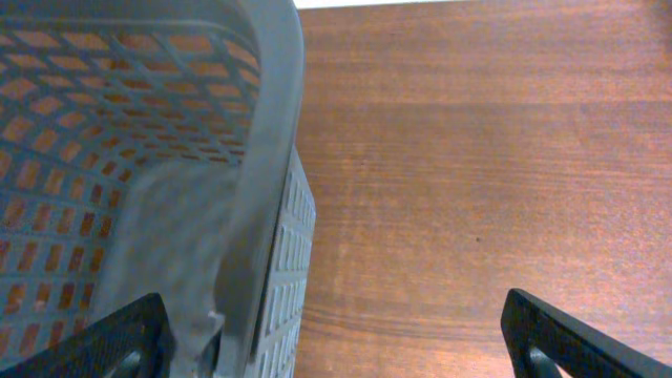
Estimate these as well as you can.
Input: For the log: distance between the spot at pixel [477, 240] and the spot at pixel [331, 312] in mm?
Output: 178 mm
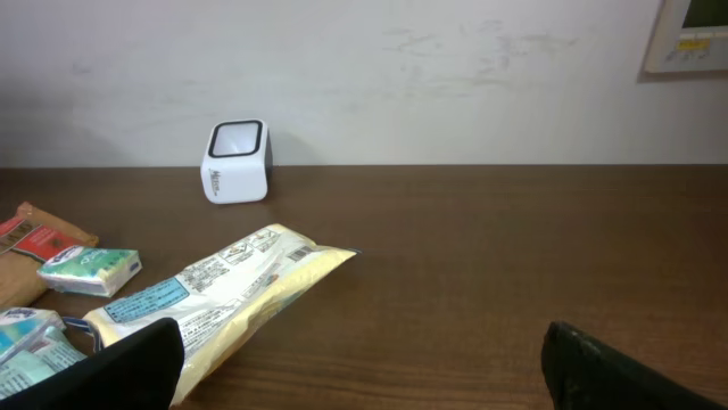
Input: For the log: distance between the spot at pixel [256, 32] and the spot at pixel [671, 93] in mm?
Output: 610 mm
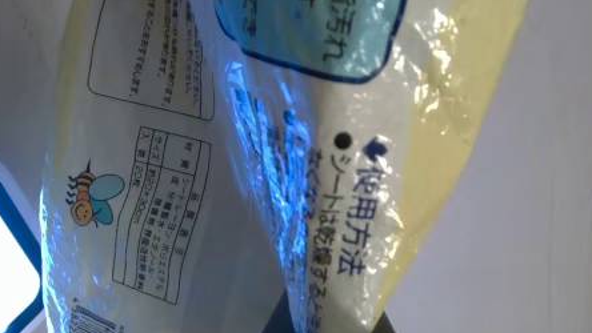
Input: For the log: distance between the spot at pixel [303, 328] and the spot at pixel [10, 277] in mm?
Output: 178 mm
